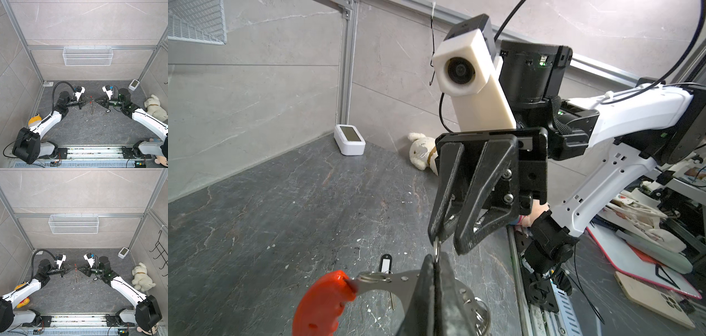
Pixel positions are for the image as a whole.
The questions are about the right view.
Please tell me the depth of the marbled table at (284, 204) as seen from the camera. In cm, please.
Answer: 42.4
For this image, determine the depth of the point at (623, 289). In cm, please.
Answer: 52.3
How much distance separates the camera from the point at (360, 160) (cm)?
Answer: 64.4
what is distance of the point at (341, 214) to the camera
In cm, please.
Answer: 44.6
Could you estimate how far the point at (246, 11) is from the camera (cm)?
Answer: 38.9
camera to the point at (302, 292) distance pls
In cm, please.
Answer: 30.6
